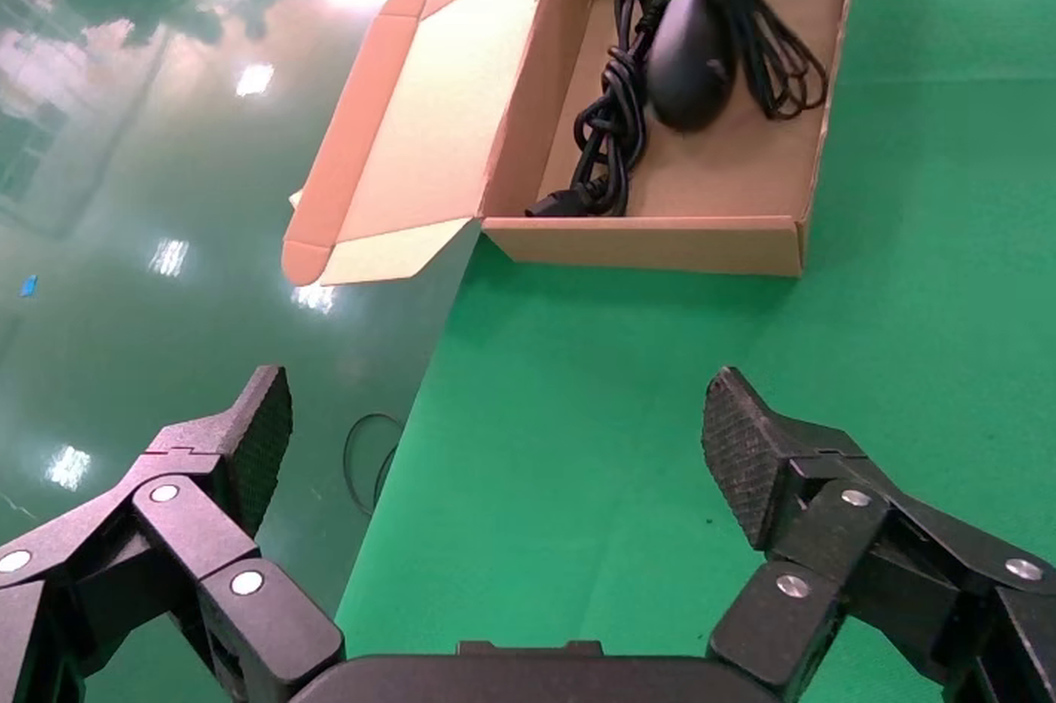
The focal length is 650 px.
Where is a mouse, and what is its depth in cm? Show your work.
Position in the image: (690, 64)
Edge pixels: (647, 60), (735, 60)
Size in pixels = 735 - 647 = 88 px
Real size: about 5.1 cm
Depth = focal length * real size / size in pixels = 650 * 5.1 / 88 = 37.7 cm
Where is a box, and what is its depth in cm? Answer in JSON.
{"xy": [449, 149], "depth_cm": 49.4}
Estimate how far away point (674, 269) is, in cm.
38.0
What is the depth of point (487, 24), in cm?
52.1
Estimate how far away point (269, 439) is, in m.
0.143
